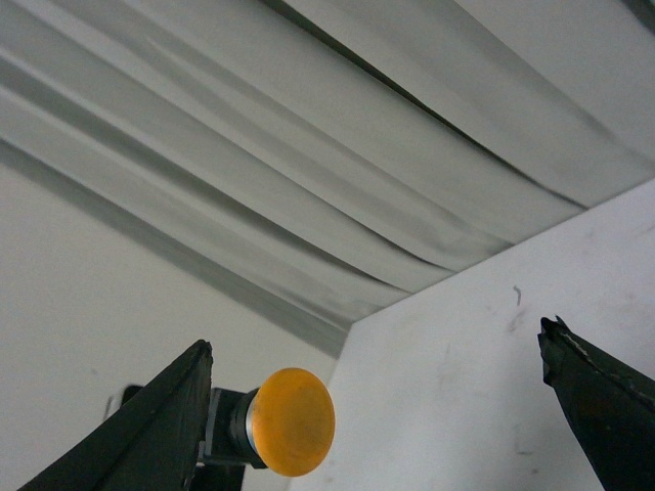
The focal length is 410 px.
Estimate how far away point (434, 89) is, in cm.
36.9
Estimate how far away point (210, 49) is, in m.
0.404
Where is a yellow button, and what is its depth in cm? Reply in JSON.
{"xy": [292, 421], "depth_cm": 15.4}
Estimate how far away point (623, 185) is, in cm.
41.9
